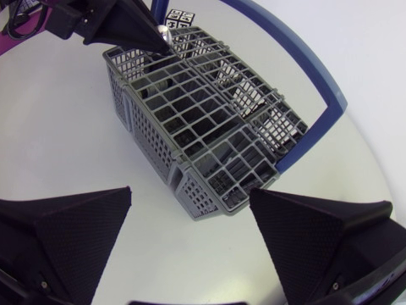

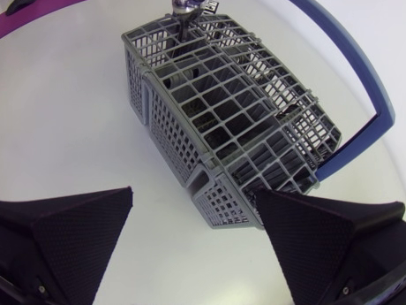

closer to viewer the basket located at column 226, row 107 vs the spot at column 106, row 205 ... the spot at column 106, row 205
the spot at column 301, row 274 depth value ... 6.5 centimetres
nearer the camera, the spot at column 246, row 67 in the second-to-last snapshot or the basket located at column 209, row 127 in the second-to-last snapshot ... the basket located at column 209, row 127 in the second-to-last snapshot
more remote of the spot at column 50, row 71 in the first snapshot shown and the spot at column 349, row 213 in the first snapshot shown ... the spot at column 50, row 71 in the first snapshot shown
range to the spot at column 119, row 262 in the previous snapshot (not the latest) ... 19.8 centimetres
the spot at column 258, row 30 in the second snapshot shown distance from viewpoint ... 44.7 centimetres
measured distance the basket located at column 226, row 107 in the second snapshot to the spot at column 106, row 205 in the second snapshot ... 11.7 centimetres
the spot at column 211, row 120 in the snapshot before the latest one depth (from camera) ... 17.0 centimetres
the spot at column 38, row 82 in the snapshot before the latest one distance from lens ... 26.4 centimetres
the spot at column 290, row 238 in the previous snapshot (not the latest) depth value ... 7.2 centimetres
